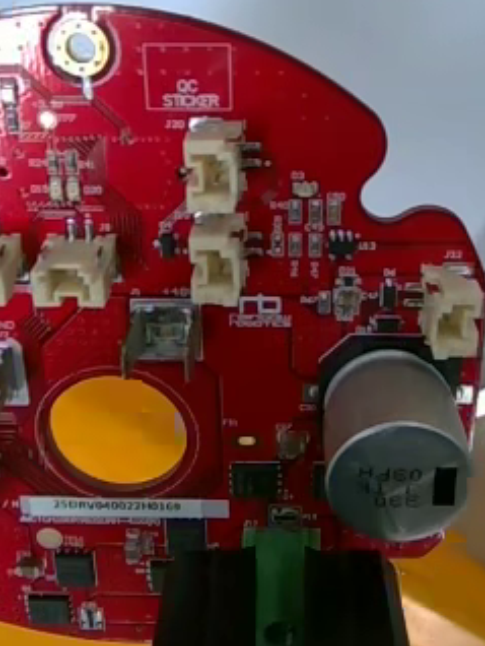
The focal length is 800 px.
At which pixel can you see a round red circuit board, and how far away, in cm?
[122,238], 9.7 cm

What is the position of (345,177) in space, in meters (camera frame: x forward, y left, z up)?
(0.093, -0.012, 0.017)

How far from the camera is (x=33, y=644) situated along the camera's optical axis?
0.985 ft

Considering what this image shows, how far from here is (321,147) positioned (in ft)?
0.299

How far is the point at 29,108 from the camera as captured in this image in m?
0.089

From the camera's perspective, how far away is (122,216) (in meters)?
0.096

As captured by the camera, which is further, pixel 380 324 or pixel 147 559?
pixel 147 559

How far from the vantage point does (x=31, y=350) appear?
105 millimetres

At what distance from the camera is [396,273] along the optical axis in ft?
0.323

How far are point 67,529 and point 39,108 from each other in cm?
6.1

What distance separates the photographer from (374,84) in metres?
0.217

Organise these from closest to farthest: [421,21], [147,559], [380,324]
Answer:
[380,324]
[147,559]
[421,21]

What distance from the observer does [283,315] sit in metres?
0.102

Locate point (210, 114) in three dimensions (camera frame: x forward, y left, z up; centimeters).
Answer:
(8.9, 0.4, 2.4)

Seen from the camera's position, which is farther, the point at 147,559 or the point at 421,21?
the point at 421,21

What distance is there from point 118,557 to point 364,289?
5.5 centimetres
